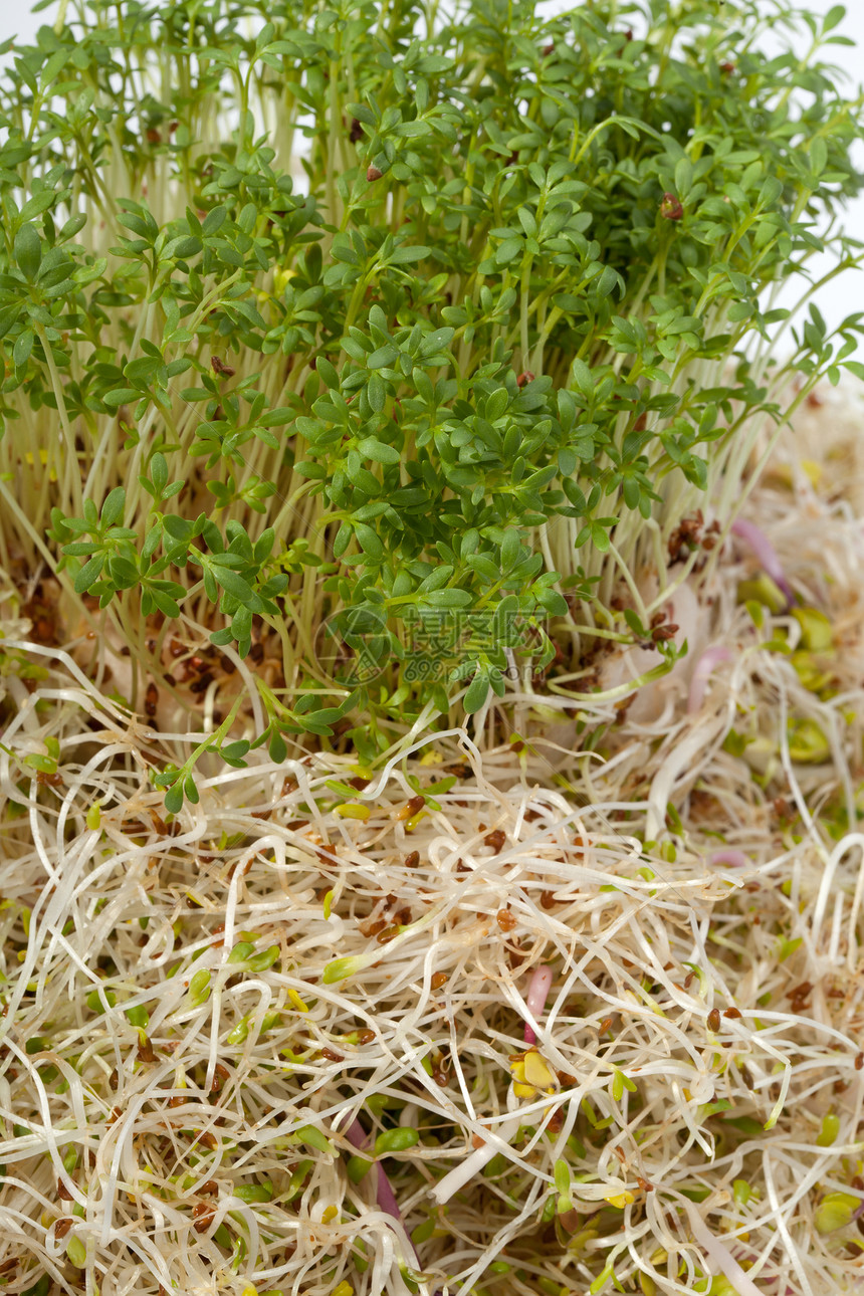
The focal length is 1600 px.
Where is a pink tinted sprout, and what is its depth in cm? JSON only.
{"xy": [764, 554], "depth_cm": 19.5}
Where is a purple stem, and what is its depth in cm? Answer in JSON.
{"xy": [381, 1178], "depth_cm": 14.3}
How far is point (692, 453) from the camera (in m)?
0.151
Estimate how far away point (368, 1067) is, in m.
0.139
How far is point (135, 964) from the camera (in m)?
0.146
